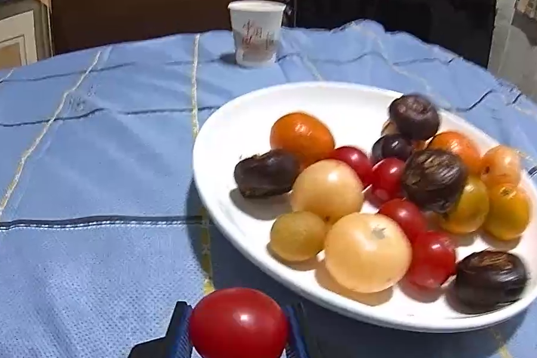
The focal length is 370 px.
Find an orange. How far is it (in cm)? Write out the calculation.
Pixel: (303, 135)
Edge pixels: (276, 121), (328, 154)
Apparent size = sqrt((328 - 276)^2 + (154 - 121)^2) = 62 px
True size ≈ 4.0 cm
Depth = focal length * true size / apparent size = 370 * 4.0 / 62 = 23.9 cm
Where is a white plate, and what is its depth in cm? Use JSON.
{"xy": [353, 111], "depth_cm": 31.0}
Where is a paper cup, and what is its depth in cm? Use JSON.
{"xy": [257, 19], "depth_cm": 39.8}
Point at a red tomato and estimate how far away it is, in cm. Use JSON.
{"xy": [237, 326], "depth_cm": 10.3}
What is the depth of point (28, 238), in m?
0.21
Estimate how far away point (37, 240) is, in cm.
21.4
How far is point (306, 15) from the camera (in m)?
1.14
